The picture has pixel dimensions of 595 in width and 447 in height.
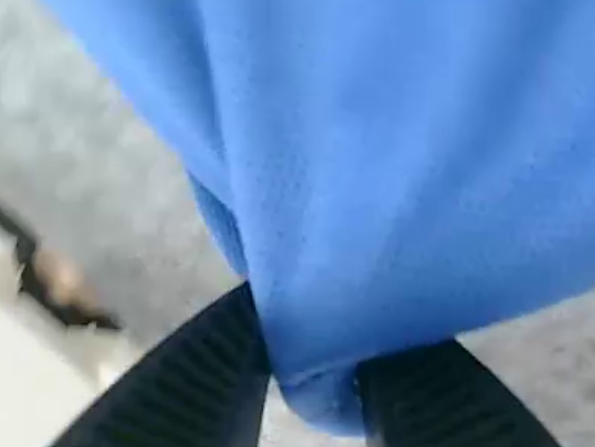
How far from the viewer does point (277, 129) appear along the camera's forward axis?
4.80 inches

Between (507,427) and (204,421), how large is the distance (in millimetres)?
40

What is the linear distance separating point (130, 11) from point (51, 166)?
0.273 ft

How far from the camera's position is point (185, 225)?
0.629ft

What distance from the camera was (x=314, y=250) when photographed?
12.6cm

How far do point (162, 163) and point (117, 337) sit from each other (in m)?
0.090

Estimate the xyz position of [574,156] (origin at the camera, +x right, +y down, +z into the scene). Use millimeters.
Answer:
(48, -11, 116)

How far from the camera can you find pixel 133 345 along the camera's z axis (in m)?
0.245

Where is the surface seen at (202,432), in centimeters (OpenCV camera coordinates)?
(-1.2, 2.7, 9.4)

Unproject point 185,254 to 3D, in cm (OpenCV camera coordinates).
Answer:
(-3.1, 0.9, 20.0)

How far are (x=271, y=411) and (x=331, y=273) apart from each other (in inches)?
5.00

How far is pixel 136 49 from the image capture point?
0.129 metres

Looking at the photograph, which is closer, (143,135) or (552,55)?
(552,55)

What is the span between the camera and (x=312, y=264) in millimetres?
126

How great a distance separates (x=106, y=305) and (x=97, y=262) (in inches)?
0.83

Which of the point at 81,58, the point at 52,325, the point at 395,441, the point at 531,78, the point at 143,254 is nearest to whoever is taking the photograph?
the point at 395,441

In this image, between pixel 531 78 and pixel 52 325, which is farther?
pixel 52 325

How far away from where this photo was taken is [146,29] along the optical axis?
12.7 cm

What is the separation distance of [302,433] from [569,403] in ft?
0.313

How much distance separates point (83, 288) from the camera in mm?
233

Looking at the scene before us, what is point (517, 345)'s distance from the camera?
0.568 ft

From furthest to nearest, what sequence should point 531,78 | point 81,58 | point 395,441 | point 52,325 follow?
point 52,325 > point 81,58 > point 531,78 > point 395,441

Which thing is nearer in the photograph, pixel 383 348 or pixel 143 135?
pixel 383 348
